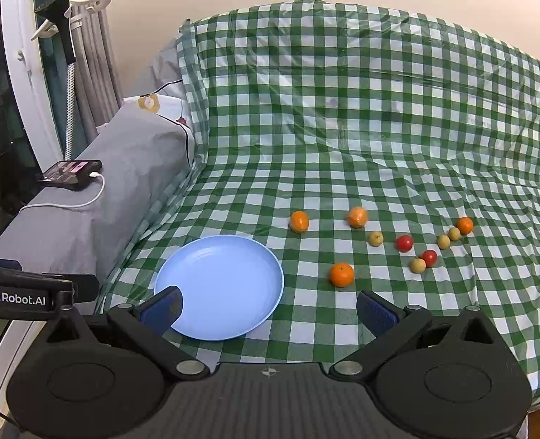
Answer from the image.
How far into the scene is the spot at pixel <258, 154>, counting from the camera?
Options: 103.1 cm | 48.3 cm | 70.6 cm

70.6 cm

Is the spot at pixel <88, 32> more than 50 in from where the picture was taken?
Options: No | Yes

No

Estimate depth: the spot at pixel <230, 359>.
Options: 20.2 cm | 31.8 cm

31.8 cm

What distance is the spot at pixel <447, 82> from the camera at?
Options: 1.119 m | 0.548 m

0.548 m

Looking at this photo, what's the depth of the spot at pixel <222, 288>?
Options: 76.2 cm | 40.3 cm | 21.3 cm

40.3 cm

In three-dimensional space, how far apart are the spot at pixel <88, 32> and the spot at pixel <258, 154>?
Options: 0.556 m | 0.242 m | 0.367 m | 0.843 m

0.843 m

